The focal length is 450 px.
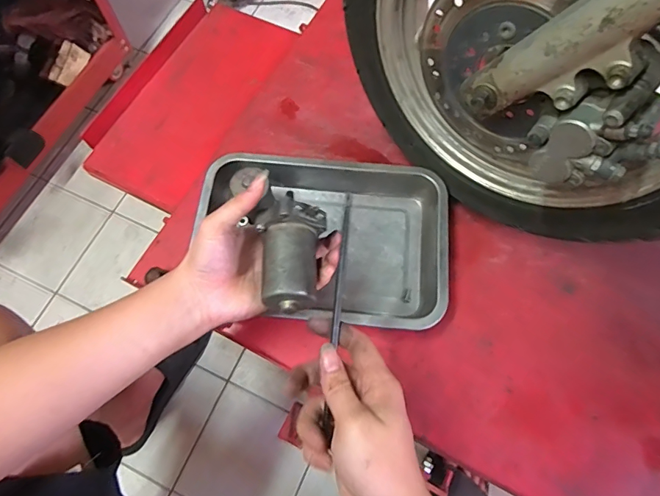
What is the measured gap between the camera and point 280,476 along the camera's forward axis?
775 mm

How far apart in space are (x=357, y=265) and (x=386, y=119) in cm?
19.1

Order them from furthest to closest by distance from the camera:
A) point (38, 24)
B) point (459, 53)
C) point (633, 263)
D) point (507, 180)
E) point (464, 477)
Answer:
point (38, 24)
point (464, 477)
point (633, 263)
point (507, 180)
point (459, 53)

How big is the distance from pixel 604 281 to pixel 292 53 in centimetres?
55.1

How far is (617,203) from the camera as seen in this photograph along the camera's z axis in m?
0.433

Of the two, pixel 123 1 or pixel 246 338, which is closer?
pixel 246 338

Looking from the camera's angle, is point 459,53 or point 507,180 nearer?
point 459,53

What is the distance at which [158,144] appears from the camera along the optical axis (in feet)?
2.127

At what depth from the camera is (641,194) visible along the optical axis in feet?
1.356

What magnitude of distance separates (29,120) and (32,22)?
0.196m

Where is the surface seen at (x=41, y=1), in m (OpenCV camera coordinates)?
(-0.601, -0.512, 0.912)

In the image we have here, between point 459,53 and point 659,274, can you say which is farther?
point 659,274

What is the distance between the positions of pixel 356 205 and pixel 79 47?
749 mm

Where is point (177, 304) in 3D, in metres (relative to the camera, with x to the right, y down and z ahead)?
(-0.130, 0.048, 0.380)

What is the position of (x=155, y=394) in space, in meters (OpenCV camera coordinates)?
(-0.298, 0.249, 0.766)

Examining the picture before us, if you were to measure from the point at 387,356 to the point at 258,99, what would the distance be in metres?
0.417

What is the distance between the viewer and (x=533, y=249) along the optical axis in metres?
0.591

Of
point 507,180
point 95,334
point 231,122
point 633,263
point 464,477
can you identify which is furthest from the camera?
point 464,477

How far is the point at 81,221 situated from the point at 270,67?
546 millimetres

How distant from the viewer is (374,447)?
300 millimetres

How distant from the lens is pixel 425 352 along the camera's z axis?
0.541 meters

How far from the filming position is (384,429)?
30.5cm

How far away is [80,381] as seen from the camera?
0.341m
